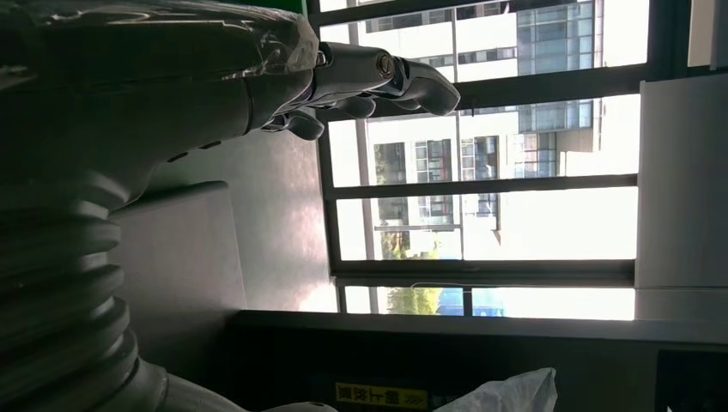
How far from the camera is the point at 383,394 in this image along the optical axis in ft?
1.039

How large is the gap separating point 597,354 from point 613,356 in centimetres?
1.0

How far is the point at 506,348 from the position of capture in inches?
11.18

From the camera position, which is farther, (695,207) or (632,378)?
(695,207)

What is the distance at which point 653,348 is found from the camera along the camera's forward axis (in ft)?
0.847

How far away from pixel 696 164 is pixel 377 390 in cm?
217.4

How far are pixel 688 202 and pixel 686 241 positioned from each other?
0.630 ft

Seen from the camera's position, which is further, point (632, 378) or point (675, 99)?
point (675, 99)

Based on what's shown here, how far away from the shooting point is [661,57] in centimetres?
185.6

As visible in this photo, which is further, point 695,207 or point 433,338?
point 695,207

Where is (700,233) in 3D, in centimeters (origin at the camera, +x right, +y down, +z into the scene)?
(164.0, 12.2, 178.7)

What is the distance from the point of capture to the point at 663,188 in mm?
1813

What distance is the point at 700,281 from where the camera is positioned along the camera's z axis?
1.814 metres

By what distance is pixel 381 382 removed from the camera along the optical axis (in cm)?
31.5

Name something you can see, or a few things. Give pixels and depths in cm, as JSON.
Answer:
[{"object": "yellow label", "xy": [380, 396], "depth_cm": 31.8}]

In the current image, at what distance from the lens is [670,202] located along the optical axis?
1.812m

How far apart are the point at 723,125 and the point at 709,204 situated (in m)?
0.372

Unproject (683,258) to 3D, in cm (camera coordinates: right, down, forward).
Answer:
(158.9, 25.3, 182.2)
